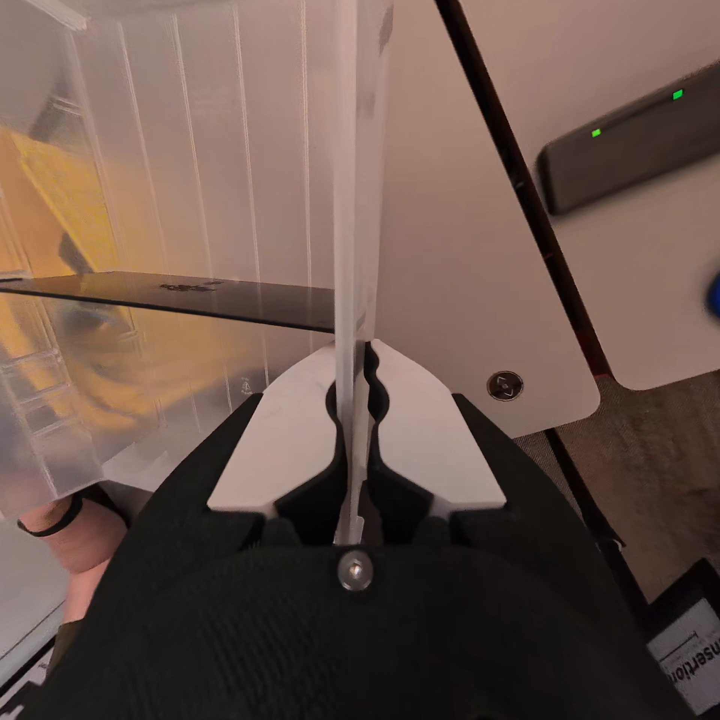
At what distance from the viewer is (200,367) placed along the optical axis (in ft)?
0.640

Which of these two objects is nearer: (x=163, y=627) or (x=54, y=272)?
(x=163, y=627)

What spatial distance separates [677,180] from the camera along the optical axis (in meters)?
0.252

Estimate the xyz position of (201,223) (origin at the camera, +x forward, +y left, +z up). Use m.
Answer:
(0.167, 0.087, 0.076)

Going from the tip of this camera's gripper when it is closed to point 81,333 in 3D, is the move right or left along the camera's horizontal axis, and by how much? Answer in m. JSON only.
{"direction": "left", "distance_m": 0.172}

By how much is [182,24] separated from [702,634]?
60.5cm

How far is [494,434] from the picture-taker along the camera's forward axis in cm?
8.2

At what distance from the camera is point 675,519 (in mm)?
1014

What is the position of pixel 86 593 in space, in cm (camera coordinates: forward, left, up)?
(56.1, 50.7, -43.3)

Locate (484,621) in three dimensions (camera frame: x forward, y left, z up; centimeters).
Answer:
(4.5, -1.8, -3.9)

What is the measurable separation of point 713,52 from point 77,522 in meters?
0.987

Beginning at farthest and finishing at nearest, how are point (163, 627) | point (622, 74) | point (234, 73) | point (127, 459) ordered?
point (622, 74)
point (127, 459)
point (234, 73)
point (163, 627)

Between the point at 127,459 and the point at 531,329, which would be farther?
the point at 531,329

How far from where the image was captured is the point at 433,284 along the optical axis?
308 mm

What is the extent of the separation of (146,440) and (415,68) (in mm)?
367

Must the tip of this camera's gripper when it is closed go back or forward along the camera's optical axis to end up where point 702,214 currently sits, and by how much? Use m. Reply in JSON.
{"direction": "forward", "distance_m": 0.110}

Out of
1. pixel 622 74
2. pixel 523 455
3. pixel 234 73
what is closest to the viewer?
pixel 523 455

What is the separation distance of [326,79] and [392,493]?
0.168m

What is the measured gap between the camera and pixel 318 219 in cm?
15.4

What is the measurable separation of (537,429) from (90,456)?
15.64 inches

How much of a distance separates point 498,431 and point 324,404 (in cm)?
5.0

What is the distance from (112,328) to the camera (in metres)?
0.188

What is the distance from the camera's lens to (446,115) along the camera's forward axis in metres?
0.259

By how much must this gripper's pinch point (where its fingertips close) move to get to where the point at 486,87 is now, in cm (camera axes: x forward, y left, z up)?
(12.3, -11.4, 23.5)

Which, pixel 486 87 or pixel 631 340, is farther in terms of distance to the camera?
pixel 631 340

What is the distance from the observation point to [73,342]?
19.0 centimetres

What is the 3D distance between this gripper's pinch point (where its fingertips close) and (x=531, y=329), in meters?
0.228
